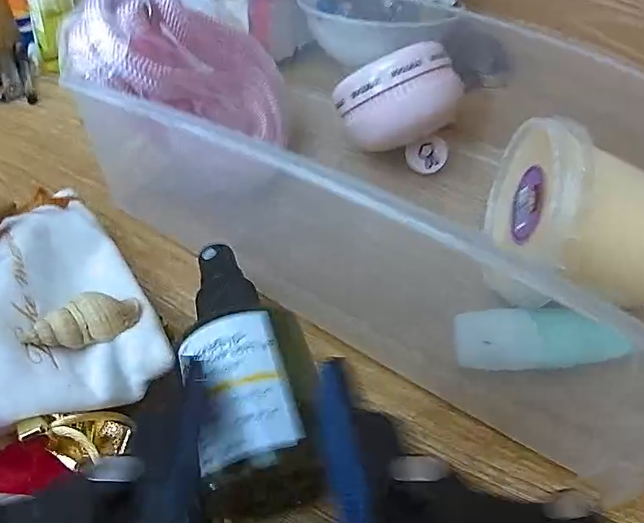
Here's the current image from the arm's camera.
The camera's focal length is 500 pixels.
Which is the more faraway one, the spot at (641, 496) or the spot at (415, 124)?
Answer:
That would be the spot at (415, 124).
Which is the far one, the spot at (425, 427) or the spot at (524, 509)?
Answer:
the spot at (425, 427)
The spot at (624, 99) — depth?
Answer:
I'd estimate 197 mm.
Distance of the spot at (396, 58) from camera < 150 mm? Reply YES or NO.
Answer:
NO
How much distance separates the camera from the spot at (374, 28)?
Answer:
About 261 mm from the camera.
Please give distance of the spot at (425, 427) from the spot at (415, 124).
Answer:
Roughly 128 mm in a straight line.
